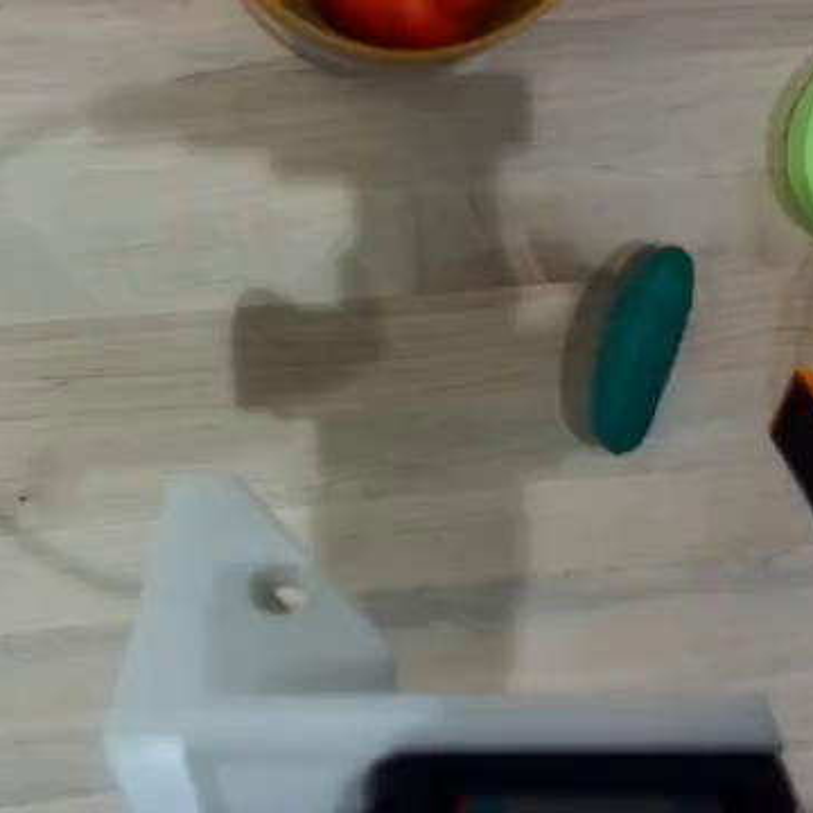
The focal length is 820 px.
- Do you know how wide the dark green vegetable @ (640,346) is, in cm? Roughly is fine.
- roughly 3 cm
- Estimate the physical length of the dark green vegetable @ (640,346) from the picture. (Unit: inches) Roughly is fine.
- roughly 4 in
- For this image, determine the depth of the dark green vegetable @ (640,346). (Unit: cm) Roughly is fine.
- roughly 35 cm
